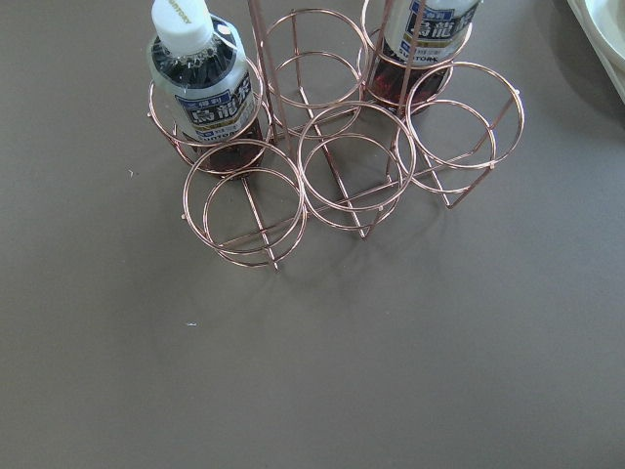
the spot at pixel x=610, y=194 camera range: 44.2 cm.
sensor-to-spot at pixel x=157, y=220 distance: 44.4 cm.
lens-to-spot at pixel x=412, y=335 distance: 41.8 cm.
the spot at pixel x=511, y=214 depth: 44.0 cm.
